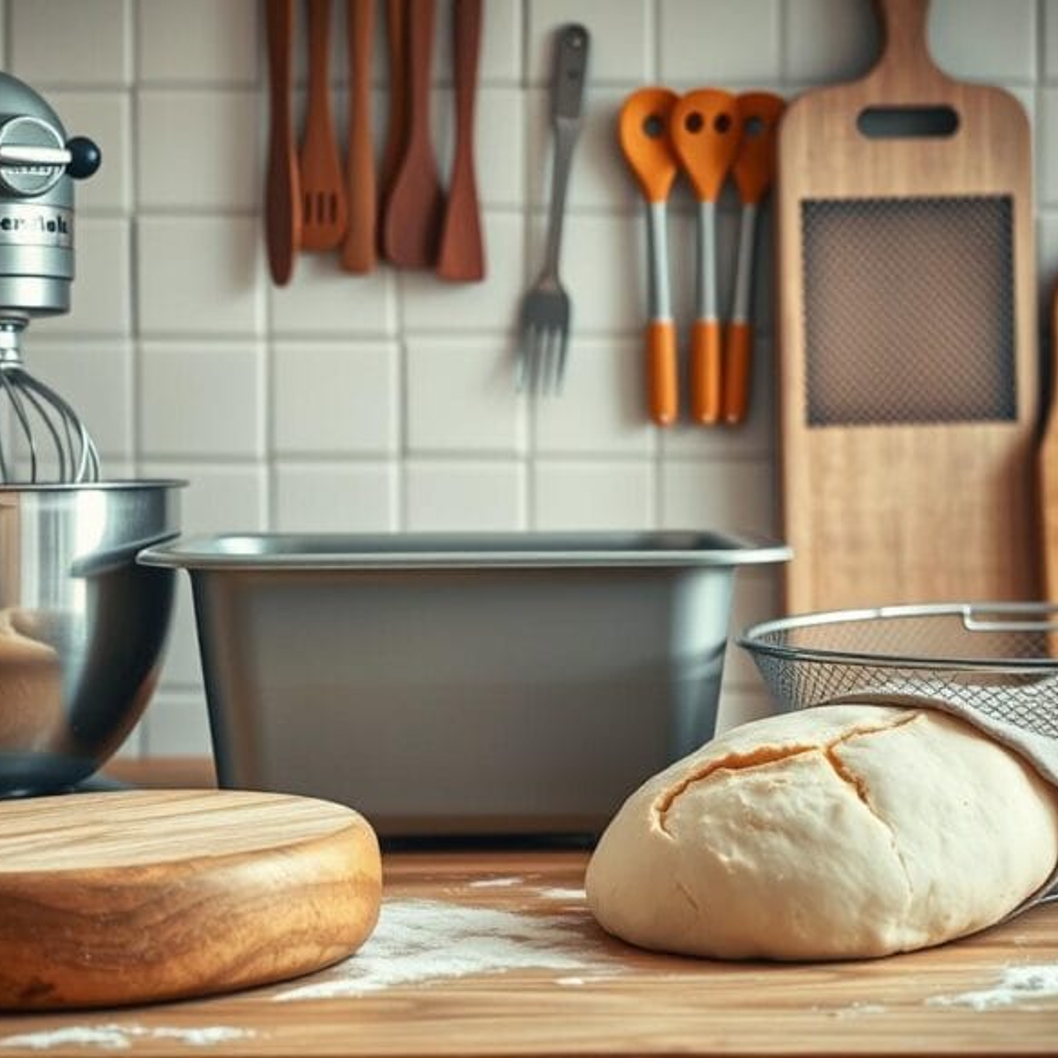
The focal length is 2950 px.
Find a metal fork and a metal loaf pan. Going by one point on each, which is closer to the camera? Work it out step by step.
Metal fork: at (547, 286), depth: about 162.8 cm
Metal loaf pan: at (462, 666), depth: about 131.0 cm
Comparison: 131.0 < 162.8
Closer to the camera: metal loaf pan
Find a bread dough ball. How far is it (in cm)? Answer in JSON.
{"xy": [829, 840], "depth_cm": 112.8}
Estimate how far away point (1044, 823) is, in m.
1.18
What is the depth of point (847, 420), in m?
1.61
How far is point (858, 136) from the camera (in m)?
1.60
